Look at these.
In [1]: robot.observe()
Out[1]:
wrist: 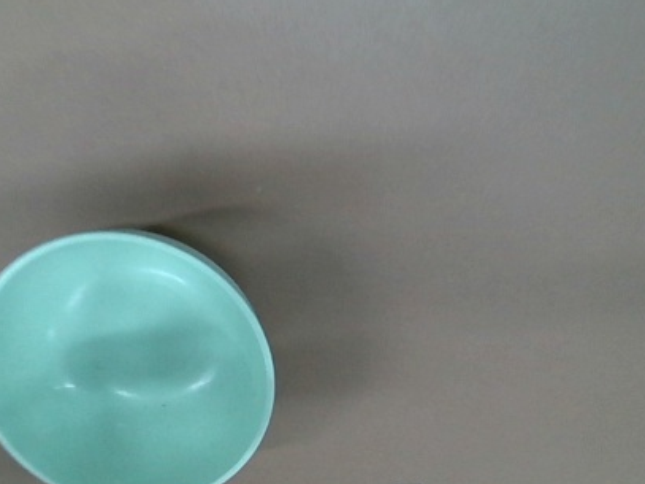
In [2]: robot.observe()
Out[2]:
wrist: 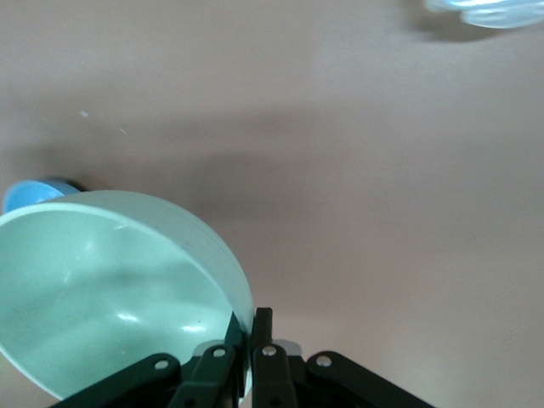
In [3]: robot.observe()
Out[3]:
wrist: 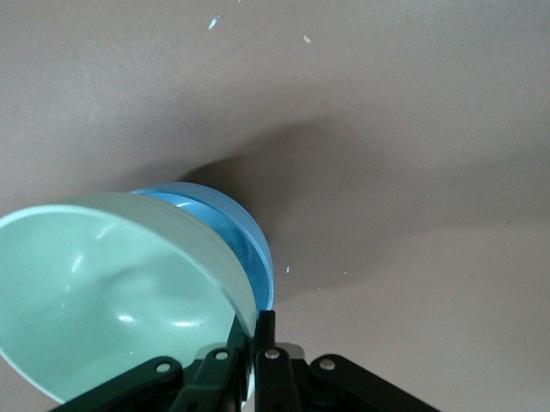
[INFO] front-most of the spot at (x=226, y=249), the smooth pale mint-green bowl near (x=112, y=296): The spot at (x=226, y=249).
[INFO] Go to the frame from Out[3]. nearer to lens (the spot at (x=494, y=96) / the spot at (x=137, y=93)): The spot at (x=494, y=96).
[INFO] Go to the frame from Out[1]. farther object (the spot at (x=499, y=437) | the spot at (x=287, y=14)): The spot at (x=499, y=437).
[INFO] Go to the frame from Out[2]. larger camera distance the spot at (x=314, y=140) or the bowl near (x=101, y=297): The spot at (x=314, y=140).
